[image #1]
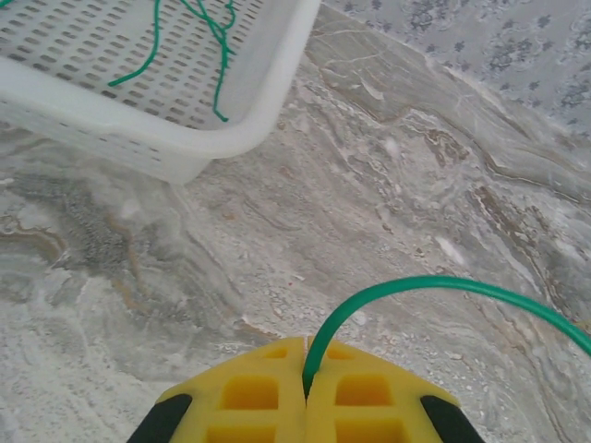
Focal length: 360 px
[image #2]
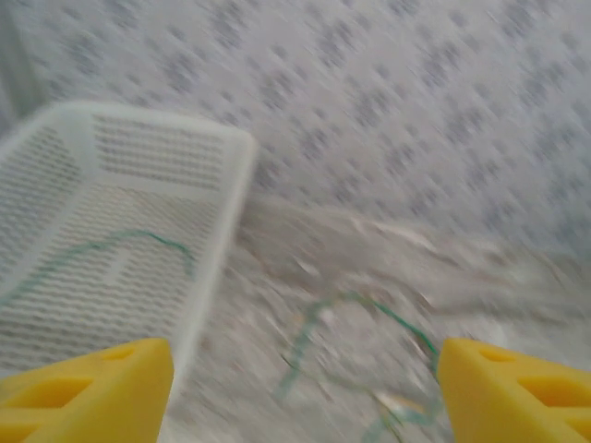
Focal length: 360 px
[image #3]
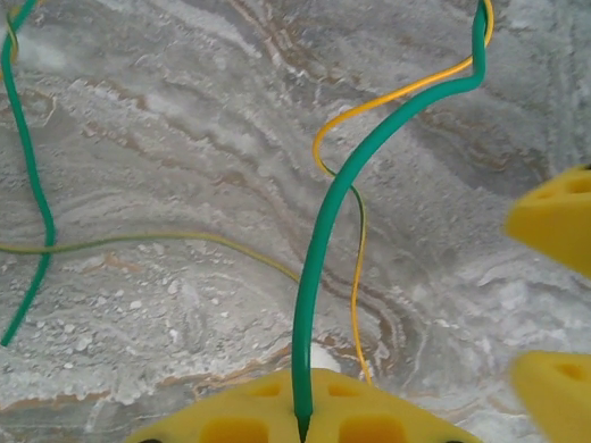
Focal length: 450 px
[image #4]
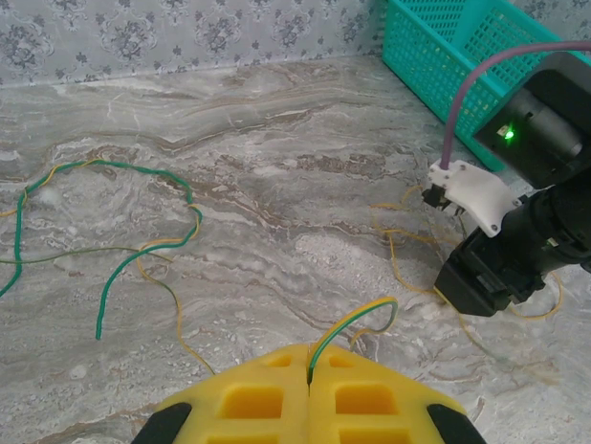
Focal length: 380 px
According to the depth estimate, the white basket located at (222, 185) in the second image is 0.50 m from the camera.
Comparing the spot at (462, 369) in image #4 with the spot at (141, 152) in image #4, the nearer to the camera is the spot at (462, 369) in image #4.
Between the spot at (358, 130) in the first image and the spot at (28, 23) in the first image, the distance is 0.28 m.
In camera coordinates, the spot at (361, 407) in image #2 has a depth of 0.36 m.
